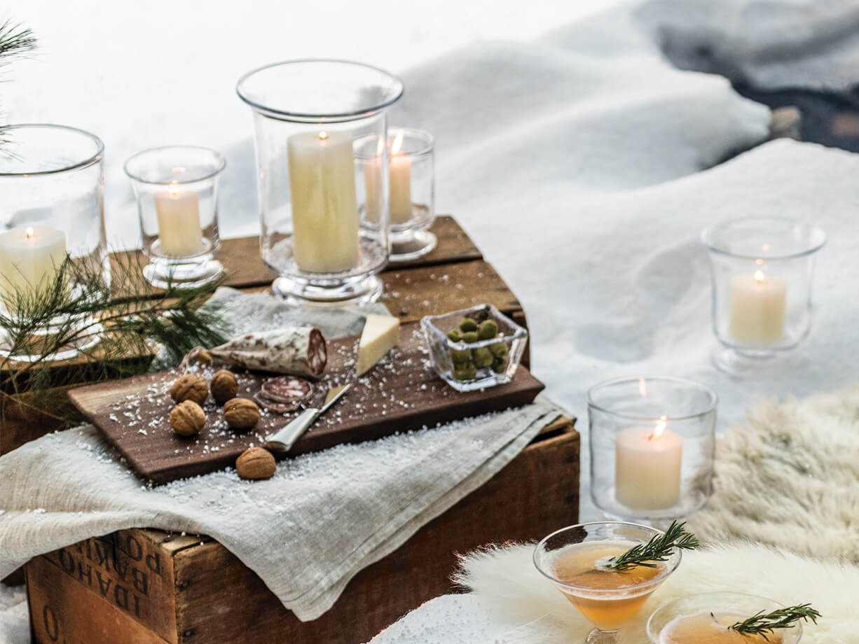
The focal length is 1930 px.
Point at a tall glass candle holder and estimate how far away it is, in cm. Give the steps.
Pixel: (323, 176)
Edge pixels: (317, 59), (328, 304)
Apparent size = sqrt((328 - 317)^2 + (304 - 59)^2) = 245 px
Actual size ≈ 25.5 cm
Distance = focal length * actual size / apparent size = 1930 * 25.5 / 245 = 200.9 cm
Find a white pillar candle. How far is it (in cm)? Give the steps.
Pixel: (323, 201)
Edge pixels: (318, 131), (328, 271)
Apparent size = sqrt((328 - 318)^2 + (271 - 131)^2) = 140 px
Actual size ≈ 14.4 cm
Distance = focal length * actual size / apparent size = 1930 * 14.4 / 140 = 198.5 cm
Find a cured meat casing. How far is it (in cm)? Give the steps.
Pixel: (277, 352)
Edge pixels: (191, 351), (326, 352)
Apparent size = sqrt((326 - 191)^2 + (352 - 351)^2) = 135 px
Actual size ≈ 12.6 cm
Distance = focal length * actual size / apparent size = 1930 * 12.6 / 135 = 180.1 cm
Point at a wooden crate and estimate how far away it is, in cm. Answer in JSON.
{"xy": [242, 624], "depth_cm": 164.5}
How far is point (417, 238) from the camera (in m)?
2.20
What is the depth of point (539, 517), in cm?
183.3
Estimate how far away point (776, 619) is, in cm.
139.6
